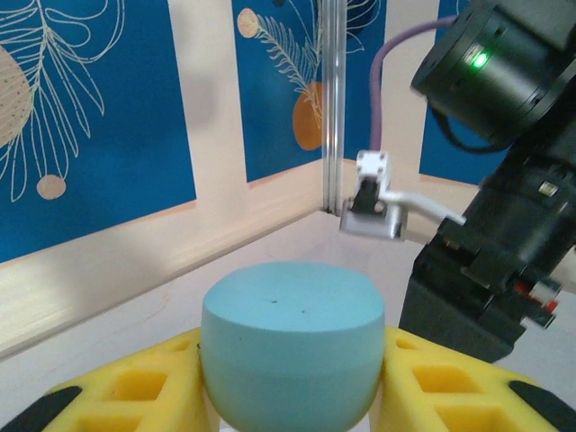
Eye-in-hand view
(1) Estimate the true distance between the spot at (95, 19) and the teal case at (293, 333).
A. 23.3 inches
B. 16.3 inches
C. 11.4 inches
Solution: A. 23.3 inches
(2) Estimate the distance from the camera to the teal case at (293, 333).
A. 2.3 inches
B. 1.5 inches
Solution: A. 2.3 inches
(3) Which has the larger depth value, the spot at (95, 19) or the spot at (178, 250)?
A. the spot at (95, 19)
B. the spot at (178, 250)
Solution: B. the spot at (178, 250)
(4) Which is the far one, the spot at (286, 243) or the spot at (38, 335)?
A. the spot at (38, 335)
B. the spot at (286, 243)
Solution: B. the spot at (286, 243)
